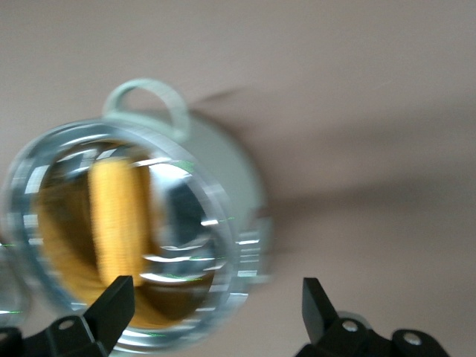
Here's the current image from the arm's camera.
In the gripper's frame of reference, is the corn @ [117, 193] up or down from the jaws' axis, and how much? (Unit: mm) up by 38
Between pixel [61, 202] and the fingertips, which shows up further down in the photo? the fingertips
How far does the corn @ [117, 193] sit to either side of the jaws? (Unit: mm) left by 95
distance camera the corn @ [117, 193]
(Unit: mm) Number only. 250
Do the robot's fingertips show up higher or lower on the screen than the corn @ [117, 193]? lower
